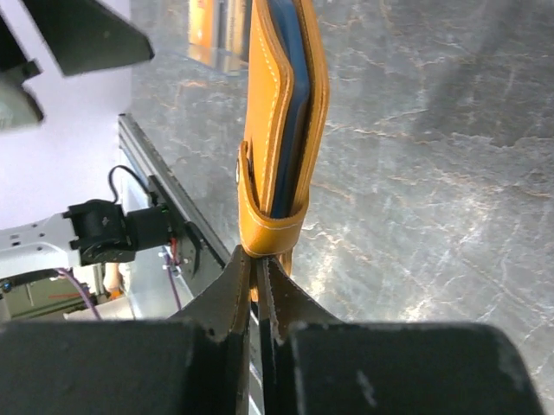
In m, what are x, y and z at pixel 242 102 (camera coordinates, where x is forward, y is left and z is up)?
(0.363, 0.034, 0.102)

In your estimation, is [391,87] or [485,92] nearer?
[485,92]

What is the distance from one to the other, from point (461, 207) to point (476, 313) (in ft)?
0.192

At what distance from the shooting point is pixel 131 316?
102.2 centimetres

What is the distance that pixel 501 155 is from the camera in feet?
0.600

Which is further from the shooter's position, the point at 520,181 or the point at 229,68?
the point at 229,68

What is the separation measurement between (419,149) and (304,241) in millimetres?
136

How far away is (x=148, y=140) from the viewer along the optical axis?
667 mm

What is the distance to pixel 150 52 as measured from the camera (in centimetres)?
19.8

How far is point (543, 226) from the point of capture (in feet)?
0.571

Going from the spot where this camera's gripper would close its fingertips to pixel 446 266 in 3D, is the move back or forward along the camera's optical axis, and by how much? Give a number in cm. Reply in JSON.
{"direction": "forward", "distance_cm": 6.8}

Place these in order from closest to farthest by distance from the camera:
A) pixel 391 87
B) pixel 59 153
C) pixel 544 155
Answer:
1. pixel 544 155
2. pixel 391 87
3. pixel 59 153

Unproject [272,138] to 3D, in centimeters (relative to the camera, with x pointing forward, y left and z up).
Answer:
(9.8, 0.1, 1.8)

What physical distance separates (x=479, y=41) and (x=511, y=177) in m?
0.066

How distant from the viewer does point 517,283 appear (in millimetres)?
188

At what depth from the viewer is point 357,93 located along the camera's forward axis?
24.7 centimetres

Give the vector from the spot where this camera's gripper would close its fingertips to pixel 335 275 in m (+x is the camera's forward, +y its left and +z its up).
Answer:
(0.149, -0.054, -0.036)

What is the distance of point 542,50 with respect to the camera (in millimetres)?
162

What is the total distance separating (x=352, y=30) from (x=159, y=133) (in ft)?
1.335

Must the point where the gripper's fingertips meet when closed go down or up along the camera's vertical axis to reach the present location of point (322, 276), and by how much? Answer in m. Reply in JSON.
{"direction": "down", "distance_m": 0.039}

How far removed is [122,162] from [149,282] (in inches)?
10.51

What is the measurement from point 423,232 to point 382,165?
48 millimetres

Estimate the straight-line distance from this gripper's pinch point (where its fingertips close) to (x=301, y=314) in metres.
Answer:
0.070

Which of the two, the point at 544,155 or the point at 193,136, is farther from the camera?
the point at 193,136

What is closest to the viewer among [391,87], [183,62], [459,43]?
[459,43]

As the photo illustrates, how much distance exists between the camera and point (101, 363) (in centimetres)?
3.1

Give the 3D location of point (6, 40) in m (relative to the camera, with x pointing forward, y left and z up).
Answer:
(0.216, 0.163, 0.101)
